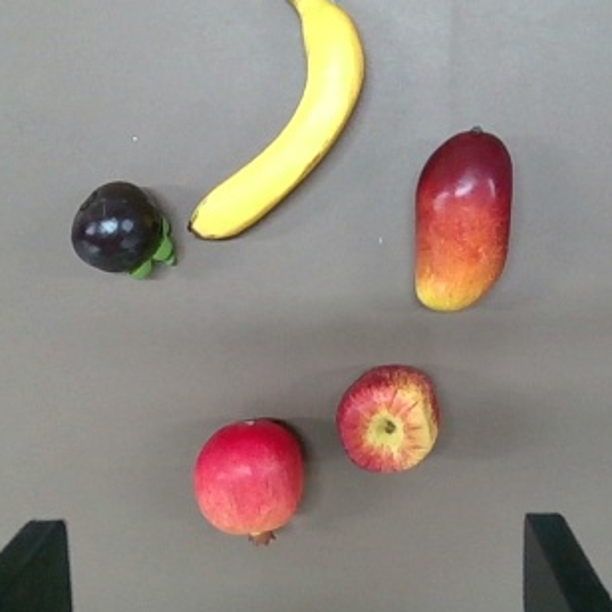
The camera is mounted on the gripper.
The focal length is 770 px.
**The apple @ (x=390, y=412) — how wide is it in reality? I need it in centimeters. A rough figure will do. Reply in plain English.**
Around 7cm across.

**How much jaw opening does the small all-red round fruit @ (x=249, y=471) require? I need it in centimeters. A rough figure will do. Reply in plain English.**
Maybe 7cm.

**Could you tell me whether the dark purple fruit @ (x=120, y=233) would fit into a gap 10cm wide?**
Yes.

